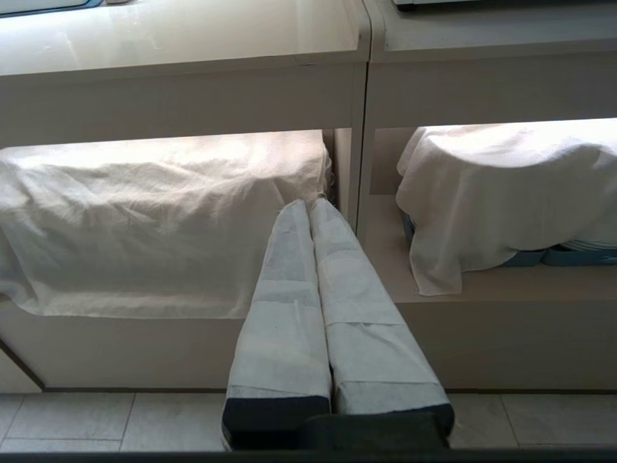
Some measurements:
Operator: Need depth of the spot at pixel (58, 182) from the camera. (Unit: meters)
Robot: Approximately 0.85 meters.
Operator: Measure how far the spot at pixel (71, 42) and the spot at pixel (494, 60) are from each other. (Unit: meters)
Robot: Somewhere around 0.57 meters.
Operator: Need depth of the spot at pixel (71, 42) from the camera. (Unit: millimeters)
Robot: I'd estimate 584 millimeters.
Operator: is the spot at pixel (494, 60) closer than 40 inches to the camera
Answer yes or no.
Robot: Yes.
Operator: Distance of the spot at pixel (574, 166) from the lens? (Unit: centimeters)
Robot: The camera is 78 centimeters from the spot at pixel (574, 166).
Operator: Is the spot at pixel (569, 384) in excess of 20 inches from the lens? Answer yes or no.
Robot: Yes.
